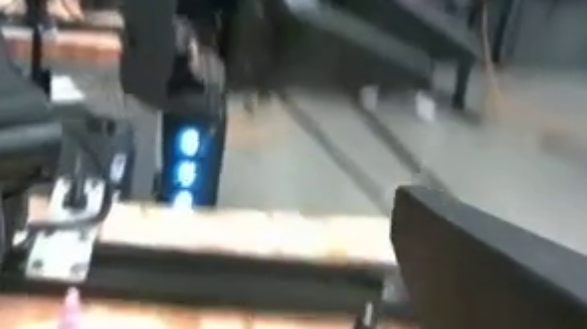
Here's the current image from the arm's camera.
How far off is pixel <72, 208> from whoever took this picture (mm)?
Approx. 604 mm.
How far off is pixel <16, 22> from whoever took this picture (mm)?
Approx. 1341 mm.
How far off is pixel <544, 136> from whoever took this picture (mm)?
Approx. 4310 mm.
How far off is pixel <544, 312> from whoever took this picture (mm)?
Approx. 81 mm.
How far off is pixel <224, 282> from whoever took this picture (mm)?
Approx. 564 mm.
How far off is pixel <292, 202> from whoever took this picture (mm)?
Approx. 2775 mm.
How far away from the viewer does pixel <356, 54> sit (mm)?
Approx. 264 mm.
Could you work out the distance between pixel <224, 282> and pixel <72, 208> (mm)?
Approx. 167 mm.
